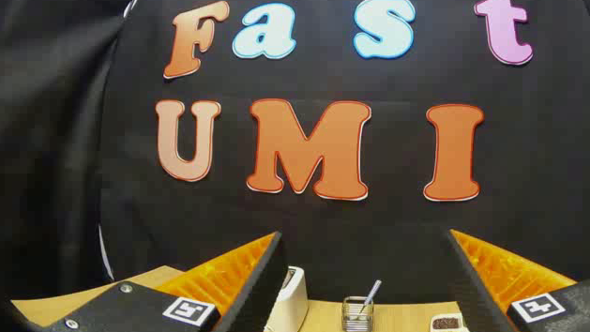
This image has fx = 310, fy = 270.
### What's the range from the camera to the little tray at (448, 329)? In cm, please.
50.3 cm.

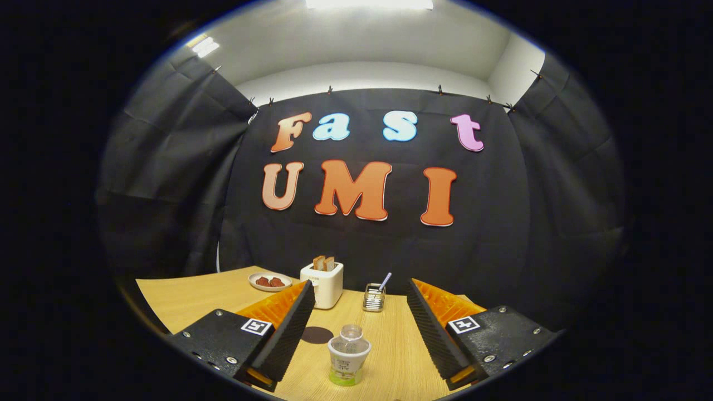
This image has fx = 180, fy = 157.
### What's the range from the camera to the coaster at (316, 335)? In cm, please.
32.0 cm.

